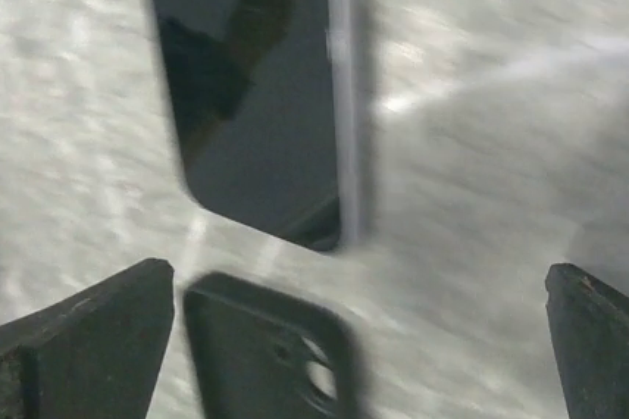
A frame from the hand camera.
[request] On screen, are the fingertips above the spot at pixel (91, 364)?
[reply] Yes
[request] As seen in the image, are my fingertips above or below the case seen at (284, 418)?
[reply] Above
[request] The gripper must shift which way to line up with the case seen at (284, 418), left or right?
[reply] Left
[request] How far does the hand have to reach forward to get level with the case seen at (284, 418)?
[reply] Roughly 12 mm
